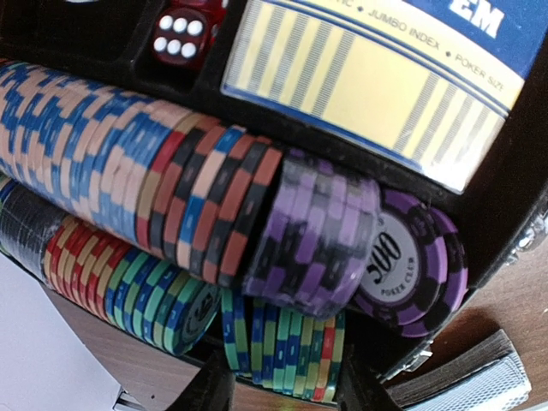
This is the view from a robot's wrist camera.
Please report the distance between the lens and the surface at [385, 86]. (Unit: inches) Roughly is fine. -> 2 inches
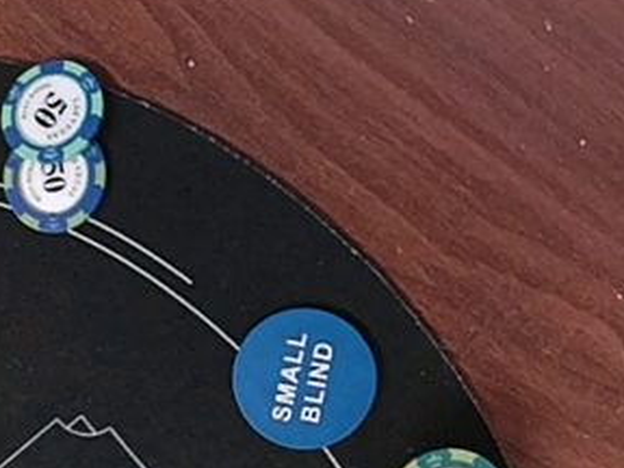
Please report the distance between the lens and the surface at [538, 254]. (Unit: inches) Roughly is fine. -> 10 inches
